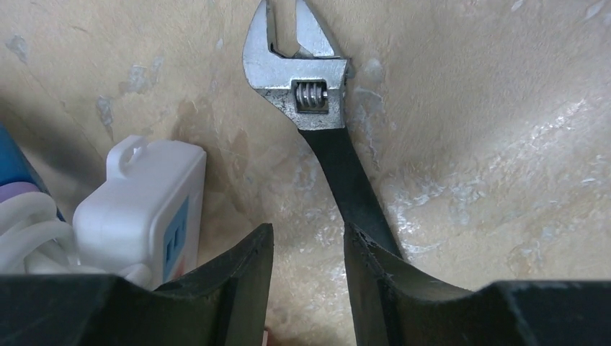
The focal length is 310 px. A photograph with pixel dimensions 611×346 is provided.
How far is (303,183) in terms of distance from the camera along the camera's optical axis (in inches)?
6.83

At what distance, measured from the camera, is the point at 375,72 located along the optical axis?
14.0cm

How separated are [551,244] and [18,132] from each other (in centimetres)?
34.7

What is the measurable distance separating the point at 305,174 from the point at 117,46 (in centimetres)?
13.0

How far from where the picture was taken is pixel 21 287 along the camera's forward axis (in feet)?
0.109

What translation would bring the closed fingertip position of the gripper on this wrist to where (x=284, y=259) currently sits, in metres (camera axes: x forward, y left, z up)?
(0.051, 0.015, -0.026)

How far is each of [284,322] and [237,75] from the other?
168 millimetres

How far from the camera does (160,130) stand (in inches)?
7.45

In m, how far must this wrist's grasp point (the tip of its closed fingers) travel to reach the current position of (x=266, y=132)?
0.059

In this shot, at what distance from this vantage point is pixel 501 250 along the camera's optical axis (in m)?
0.154

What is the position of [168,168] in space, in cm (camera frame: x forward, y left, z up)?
(14.9, 6.9, 0.4)

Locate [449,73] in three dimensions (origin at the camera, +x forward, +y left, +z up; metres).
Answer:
(0.132, -0.059, 0.044)

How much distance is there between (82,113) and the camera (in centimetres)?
20.3

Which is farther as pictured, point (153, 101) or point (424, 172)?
point (153, 101)

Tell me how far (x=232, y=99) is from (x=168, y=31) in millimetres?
48

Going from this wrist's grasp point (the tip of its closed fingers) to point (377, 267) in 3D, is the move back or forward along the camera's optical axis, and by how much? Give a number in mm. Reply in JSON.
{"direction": "back", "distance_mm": 60}

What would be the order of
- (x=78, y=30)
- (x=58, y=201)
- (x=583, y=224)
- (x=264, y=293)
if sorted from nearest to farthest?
(x=264, y=293)
(x=583, y=224)
(x=78, y=30)
(x=58, y=201)

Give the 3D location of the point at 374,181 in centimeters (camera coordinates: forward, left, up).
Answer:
(16.1, -3.2, -0.2)

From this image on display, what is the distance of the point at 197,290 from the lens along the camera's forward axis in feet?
0.226

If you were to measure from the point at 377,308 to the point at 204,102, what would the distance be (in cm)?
14.5

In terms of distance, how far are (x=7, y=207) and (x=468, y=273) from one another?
7.92 inches

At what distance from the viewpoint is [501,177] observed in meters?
0.141

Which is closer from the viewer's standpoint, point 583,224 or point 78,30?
point 583,224

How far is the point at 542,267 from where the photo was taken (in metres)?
0.152

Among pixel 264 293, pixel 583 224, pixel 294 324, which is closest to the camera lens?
pixel 264 293

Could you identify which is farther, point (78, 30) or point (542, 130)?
point (78, 30)

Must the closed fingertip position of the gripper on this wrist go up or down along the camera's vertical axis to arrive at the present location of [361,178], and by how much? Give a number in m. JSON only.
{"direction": "up", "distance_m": 0.026}
